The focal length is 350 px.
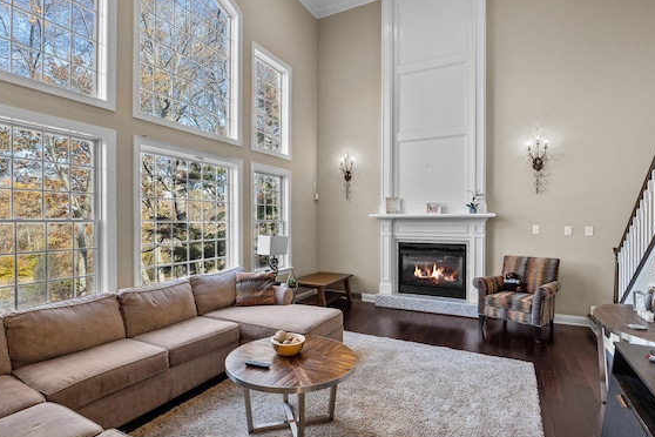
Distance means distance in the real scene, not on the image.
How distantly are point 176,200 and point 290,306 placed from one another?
1.78m

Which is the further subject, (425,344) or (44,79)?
(425,344)

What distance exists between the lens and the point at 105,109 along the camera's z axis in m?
3.14

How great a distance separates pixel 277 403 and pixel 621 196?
4900mm

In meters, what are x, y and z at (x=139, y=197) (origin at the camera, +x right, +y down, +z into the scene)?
(-1.87, -0.20, 3.41)

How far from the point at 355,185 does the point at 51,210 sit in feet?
14.6

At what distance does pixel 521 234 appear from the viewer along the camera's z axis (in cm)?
507

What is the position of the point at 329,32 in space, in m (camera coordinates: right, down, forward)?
(0.03, -3.46, 6.55)

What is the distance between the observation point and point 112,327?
8.80 ft

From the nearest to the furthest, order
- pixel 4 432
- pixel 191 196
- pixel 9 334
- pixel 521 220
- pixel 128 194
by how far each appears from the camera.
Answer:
pixel 4 432 < pixel 9 334 < pixel 128 194 < pixel 191 196 < pixel 521 220

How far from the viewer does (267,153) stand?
526cm

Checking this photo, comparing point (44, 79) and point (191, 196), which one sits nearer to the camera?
point (44, 79)

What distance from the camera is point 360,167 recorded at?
6215 millimetres

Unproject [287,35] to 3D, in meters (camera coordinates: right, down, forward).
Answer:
(-0.67, -3.00, 5.78)

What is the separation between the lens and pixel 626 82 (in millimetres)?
4561

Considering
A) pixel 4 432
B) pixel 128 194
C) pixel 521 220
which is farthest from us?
pixel 521 220

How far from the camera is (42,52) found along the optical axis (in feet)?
9.22

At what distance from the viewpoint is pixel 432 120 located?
5.62 meters

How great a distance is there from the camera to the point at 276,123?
571 cm

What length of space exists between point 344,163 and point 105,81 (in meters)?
3.95

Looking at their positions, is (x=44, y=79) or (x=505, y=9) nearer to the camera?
(x=44, y=79)

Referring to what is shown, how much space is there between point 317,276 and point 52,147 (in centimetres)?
404

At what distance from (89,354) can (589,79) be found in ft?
20.7
